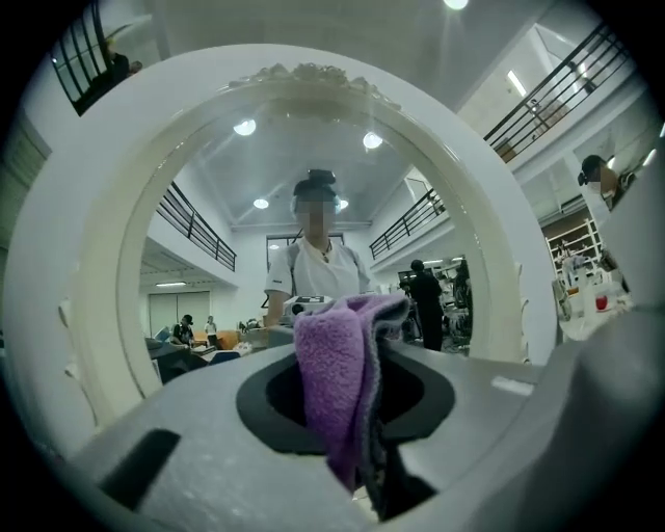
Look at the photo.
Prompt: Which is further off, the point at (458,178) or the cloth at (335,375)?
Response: point at (458,178)

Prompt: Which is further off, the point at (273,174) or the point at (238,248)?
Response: point at (238,248)

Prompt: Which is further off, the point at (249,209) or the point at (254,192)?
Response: point at (249,209)

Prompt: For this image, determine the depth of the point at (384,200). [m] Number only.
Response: 5.80

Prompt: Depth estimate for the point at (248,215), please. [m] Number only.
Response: 5.49

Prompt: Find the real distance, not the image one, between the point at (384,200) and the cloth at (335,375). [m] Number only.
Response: 6.57

